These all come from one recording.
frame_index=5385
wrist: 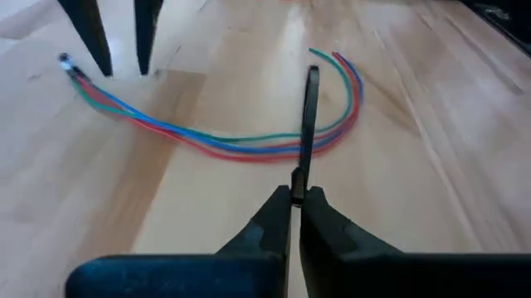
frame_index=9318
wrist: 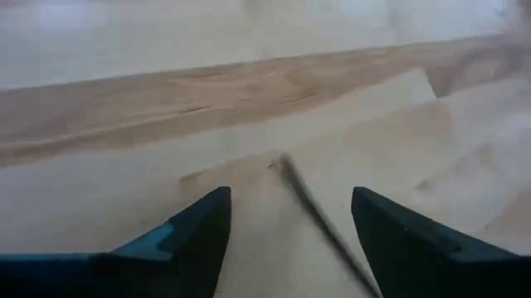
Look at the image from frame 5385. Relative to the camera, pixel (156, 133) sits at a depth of 19 cm.
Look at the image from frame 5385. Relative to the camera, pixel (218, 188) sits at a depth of 16 cm.
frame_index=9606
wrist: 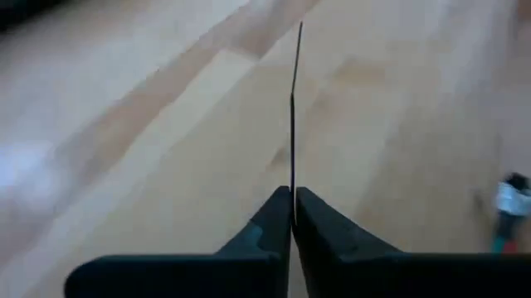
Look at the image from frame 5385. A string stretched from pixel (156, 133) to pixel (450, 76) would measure 30 cm.
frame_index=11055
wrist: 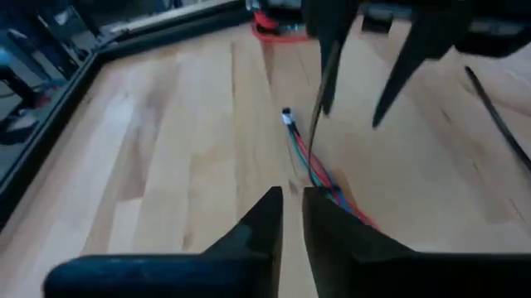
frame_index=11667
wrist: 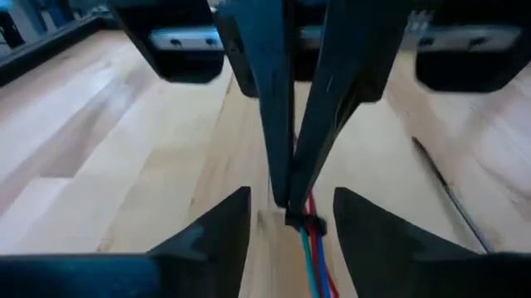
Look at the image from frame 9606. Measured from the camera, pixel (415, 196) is 13 cm away.
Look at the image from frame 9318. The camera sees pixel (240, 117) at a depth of 12 cm.
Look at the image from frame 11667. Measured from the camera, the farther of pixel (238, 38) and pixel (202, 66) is pixel (202, 66).
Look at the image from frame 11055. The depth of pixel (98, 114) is 37 cm.
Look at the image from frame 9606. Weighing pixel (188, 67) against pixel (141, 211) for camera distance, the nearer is pixel (141, 211).
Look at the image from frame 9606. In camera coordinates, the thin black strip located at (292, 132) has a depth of 15 cm.
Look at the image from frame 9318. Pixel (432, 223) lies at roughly 7 cm from the camera.
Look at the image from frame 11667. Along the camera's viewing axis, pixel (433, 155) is 23 cm out.
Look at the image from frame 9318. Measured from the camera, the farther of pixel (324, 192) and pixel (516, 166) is pixel (516, 166).
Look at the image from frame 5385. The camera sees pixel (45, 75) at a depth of 22 cm.
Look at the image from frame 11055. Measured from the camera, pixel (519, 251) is 16 cm away.
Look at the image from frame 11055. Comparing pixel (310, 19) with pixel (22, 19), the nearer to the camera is pixel (310, 19).
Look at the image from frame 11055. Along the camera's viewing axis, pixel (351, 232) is 7 cm out.
